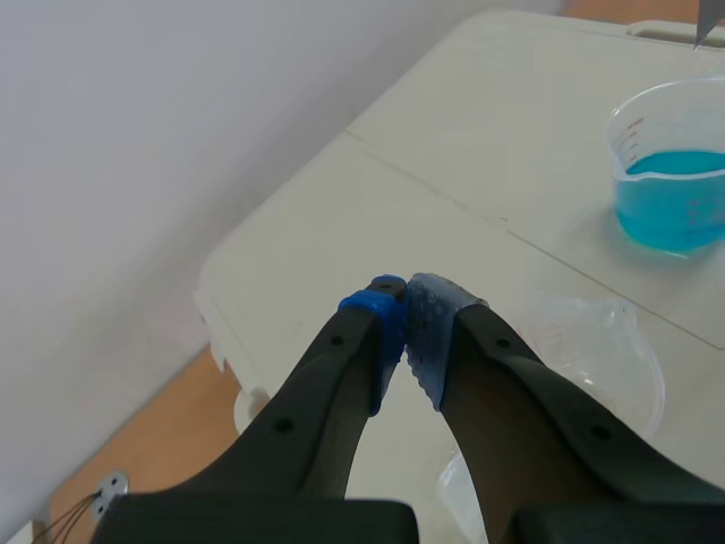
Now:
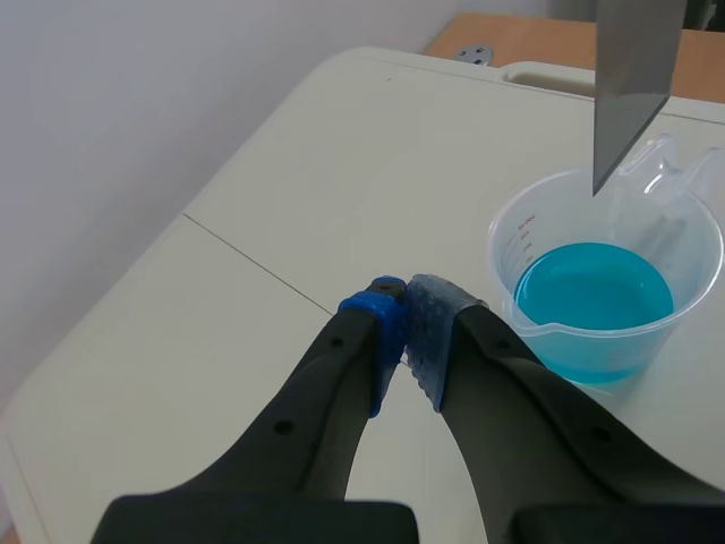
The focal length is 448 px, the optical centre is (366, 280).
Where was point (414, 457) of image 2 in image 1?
[524, 297]
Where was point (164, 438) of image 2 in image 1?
[326, 284]
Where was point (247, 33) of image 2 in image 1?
out of view
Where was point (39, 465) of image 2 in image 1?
[228, 300]
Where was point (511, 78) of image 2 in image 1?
[634, 34]
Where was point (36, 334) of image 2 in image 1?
[207, 229]
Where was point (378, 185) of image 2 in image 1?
[508, 116]
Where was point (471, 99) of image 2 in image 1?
[596, 50]
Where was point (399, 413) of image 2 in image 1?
[514, 269]
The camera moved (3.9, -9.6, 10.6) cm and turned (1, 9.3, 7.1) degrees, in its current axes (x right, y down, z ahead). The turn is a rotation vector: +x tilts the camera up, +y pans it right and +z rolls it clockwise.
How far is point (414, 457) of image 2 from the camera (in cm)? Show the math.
Same point in image 1: (524, 297)
Lens distortion: small
With the camera's turn undone = (524, 297) rotated by (-1, -9.3, -7.1) degrees = (448, 289)
Parallax in y = 289 - 457 = -168 px
Pixels from centre = 289 - 280 = 9 px
Depth = (focal length * move down - pixels from centre * move ahead) / parallax = (448 * (-9.6) - 9 * 10.6) / (-168) = (-4300.8 - 95.4) / (-168) = -4396.2 / (-168) = 26.2 cm
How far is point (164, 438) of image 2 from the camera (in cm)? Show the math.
Same point in image 1: (326, 284)
Lens distortion: small
With the camera's turn undone = (326, 284) rotated by (-1, -9.3, -7.1) degrees = (252, 302)
Parallax in y = 302 - 438 = -136 px
Pixels from centre = 302 - 280 = 22 px
Depth = (focal length * move down - pixels from centre * move ahead) / parallax = (448 * (-9.6) - 22 * 10.6) / (-136) = (-4300.8 - 233.2) / (-136) = -4534 / (-136) = 33.3 cm
